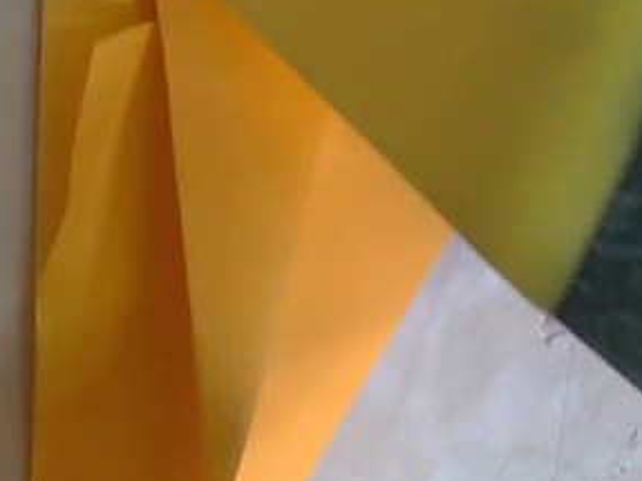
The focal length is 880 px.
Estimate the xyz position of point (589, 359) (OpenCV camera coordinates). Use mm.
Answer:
(58, 26, 200)

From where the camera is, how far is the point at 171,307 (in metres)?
0.091

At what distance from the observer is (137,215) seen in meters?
0.084

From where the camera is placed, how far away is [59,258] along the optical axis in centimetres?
8.1

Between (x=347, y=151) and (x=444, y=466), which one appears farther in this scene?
(x=444, y=466)

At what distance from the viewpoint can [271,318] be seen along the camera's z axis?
0.104 metres

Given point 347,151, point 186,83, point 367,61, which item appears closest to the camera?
point 367,61

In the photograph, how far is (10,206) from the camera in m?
0.077

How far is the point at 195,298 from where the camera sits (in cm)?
9.2

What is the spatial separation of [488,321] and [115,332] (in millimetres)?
86

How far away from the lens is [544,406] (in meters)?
0.188

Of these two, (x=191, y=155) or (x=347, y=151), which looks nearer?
(x=191, y=155)

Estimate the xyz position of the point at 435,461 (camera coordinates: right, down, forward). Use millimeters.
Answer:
(19, 38, 157)

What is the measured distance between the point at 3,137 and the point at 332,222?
4.9 centimetres

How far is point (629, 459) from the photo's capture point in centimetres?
24.5

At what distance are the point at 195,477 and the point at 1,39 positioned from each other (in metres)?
0.054

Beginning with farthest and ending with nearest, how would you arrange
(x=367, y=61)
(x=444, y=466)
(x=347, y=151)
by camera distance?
(x=444, y=466)
(x=347, y=151)
(x=367, y=61)

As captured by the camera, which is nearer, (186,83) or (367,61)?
(367,61)

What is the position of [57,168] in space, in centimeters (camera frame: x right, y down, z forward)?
(-2.4, -0.7, 7.8)

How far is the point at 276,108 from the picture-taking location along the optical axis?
92 mm

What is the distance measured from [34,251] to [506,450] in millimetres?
125

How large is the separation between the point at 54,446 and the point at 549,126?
61 millimetres

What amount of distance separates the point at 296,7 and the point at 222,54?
0.073ft
